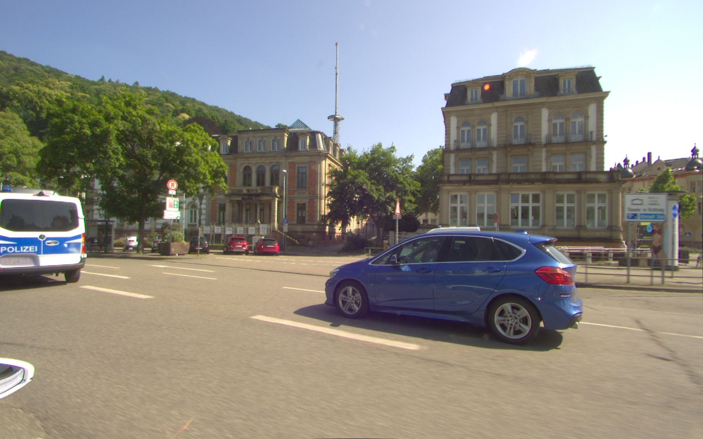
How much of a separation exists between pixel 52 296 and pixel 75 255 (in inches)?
72.3

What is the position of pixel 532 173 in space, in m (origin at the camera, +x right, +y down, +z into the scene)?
(15.66, -4.38, 31.10)

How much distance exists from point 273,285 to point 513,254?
24.0 ft

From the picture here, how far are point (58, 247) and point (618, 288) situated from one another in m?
16.8

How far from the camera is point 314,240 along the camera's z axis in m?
41.6

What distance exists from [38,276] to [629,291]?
62.7 feet

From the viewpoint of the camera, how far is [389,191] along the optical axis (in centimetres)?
3401

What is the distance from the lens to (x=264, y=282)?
1126 cm

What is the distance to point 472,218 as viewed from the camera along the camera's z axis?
106ft

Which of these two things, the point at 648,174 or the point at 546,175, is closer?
the point at 546,175

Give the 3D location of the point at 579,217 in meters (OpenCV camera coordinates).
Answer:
(19.30, -0.67, 30.46)

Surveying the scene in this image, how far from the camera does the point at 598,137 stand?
3511 centimetres

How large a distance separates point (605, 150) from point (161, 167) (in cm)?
3877

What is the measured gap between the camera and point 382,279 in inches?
239

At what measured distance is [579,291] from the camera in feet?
15.1

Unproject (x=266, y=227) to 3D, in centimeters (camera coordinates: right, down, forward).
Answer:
(-881, 11, 3706)

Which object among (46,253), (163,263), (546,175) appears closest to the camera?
(46,253)

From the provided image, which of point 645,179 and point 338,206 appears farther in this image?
point 645,179

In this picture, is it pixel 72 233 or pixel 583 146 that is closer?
pixel 72 233

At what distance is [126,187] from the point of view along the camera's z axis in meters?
23.5

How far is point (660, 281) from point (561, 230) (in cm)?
1720

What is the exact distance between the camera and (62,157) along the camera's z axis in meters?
20.0

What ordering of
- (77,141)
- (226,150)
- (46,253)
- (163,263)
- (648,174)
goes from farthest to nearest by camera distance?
(648,174) → (226,150) → (77,141) → (163,263) → (46,253)
